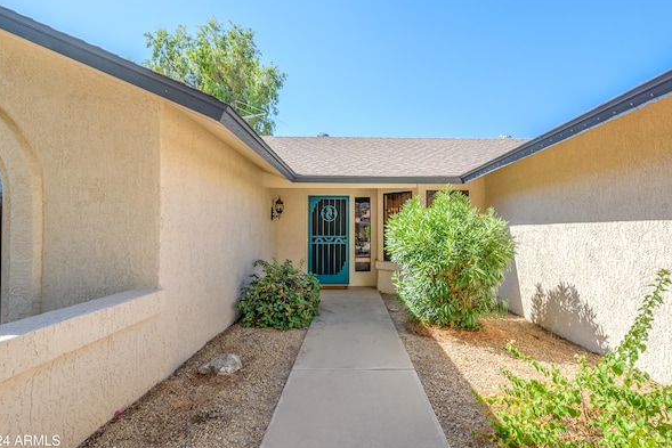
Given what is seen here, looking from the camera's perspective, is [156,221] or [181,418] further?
[156,221]

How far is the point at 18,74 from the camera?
355 cm

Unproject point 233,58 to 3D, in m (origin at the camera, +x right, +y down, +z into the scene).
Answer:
(-6.92, -11.19, 20.39)

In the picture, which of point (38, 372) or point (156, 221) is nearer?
point (38, 372)

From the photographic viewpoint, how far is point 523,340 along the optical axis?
4.97 metres

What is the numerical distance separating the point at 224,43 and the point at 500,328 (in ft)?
76.2

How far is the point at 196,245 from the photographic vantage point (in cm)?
432

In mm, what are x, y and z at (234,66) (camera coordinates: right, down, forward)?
(-6839, -10646, 20381)

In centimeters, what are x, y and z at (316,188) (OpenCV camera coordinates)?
(-57, -107, 900)

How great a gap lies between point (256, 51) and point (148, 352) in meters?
22.4

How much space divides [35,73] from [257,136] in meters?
2.53

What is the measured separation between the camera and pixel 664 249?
3.40 meters

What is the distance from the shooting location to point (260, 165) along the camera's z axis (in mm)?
6946

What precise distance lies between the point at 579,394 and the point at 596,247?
3024 millimetres

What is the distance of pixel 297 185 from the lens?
7.95m

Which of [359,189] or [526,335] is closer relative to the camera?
[526,335]

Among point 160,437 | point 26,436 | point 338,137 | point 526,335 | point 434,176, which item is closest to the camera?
point 26,436

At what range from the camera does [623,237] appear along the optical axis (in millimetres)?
3932

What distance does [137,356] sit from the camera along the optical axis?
3226 millimetres

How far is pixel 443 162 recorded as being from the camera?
8461mm

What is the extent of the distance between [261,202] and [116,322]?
16.7 feet

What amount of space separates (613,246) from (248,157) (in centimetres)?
628

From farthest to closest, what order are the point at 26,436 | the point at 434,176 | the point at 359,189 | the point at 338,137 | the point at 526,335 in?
the point at 338,137, the point at 359,189, the point at 434,176, the point at 526,335, the point at 26,436
